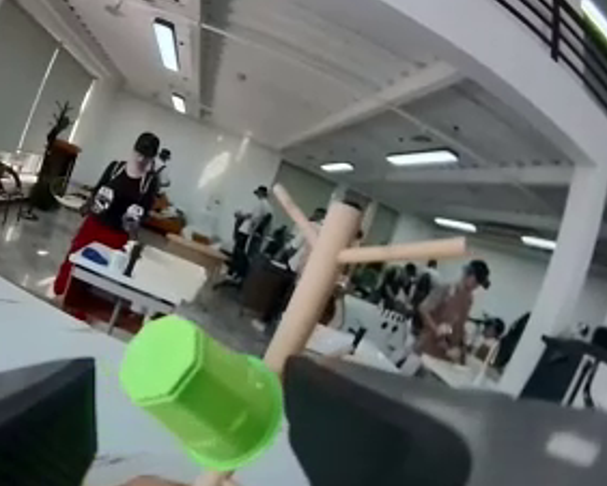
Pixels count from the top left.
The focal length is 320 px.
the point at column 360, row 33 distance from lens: 2.34 m
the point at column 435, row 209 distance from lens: 5.66 m
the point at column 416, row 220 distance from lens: 5.81 m
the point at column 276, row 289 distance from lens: 4.01 m
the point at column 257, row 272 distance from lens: 4.13 m
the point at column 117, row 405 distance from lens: 0.37 m
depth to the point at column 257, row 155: 4.87 m
